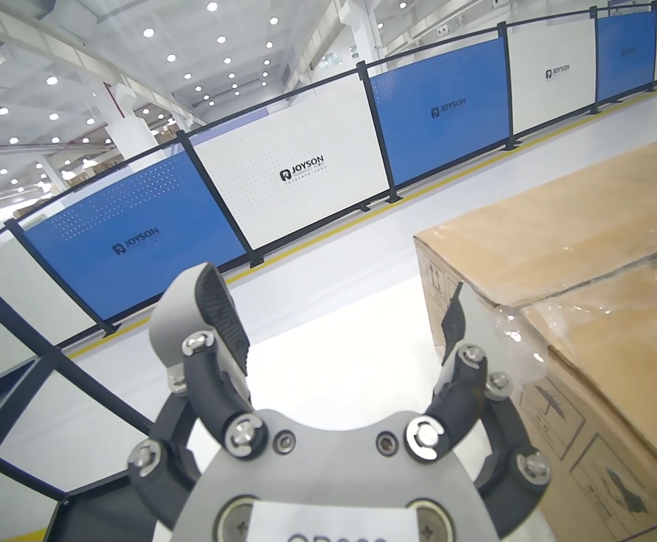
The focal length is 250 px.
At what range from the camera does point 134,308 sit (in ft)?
6.879

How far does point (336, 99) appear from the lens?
1870 millimetres

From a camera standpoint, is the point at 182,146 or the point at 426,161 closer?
the point at 182,146

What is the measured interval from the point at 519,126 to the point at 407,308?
3.022 m

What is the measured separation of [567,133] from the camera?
225.4 centimetres

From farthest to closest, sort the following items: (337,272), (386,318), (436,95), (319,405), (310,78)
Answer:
(310,78)
(436,95)
(337,272)
(386,318)
(319,405)

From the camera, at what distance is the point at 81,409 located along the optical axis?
1297mm

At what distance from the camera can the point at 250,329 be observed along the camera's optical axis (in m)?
1.461

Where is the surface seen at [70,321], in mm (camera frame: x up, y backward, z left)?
(-420, -1906, 2219)

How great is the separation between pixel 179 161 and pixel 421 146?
2013 millimetres

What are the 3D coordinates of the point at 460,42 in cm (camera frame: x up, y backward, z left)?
(195.4, -194.7, -107.0)

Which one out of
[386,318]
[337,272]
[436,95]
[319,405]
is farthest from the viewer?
[436,95]

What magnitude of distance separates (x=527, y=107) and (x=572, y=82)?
65.2 centimetres

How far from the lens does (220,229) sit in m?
2.035

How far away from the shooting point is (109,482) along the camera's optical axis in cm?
48.9

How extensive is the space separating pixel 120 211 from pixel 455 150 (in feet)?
9.549

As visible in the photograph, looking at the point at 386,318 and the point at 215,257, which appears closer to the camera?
the point at 386,318

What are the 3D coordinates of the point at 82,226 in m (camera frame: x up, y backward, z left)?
(0.339, -1.760, 1.931)

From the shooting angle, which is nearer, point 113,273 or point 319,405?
point 319,405

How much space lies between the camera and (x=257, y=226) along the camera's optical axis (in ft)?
6.924

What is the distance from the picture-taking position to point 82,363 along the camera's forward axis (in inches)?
68.30

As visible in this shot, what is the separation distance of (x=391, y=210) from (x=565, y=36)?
2.483m

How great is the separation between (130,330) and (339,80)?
261.0cm
